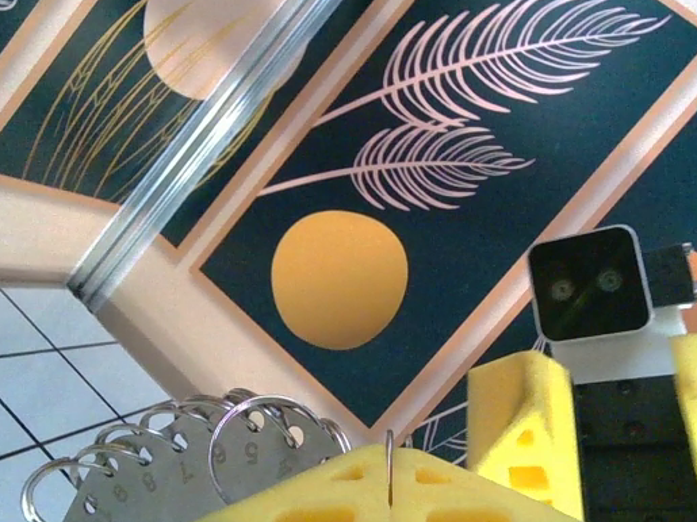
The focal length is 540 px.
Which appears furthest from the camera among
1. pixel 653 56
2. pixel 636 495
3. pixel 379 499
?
pixel 653 56

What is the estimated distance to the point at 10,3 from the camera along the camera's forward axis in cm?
43.7

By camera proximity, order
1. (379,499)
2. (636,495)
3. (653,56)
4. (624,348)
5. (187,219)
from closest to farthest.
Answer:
(379,499) < (636,495) < (624,348) < (653,56) < (187,219)

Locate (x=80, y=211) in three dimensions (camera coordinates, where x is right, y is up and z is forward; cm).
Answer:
(-32.1, 5.9, 66.0)

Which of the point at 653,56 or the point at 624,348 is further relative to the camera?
the point at 653,56

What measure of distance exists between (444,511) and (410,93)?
0.654 metres

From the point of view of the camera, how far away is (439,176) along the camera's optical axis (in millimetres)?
659

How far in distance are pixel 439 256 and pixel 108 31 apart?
418 mm

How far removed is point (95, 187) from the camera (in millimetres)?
654

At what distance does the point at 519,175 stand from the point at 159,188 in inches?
18.12

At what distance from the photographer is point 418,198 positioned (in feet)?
2.178

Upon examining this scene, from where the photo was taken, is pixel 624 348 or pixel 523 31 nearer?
pixel 624 348

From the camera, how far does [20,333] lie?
0.544 m

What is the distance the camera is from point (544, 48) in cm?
63.7

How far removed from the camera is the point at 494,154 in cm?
64.4

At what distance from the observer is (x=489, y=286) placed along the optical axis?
25.09 inches

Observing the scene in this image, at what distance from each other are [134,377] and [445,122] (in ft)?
1.560

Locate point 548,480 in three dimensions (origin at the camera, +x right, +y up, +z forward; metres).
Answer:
(0.050, -0.055, 0.130)

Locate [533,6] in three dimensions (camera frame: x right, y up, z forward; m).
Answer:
(0.224, 0.309, 0.643)

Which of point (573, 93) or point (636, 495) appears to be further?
point (573, 93)

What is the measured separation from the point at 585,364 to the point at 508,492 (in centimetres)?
14.0

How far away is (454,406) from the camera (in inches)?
25.18

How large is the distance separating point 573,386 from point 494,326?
0.460m
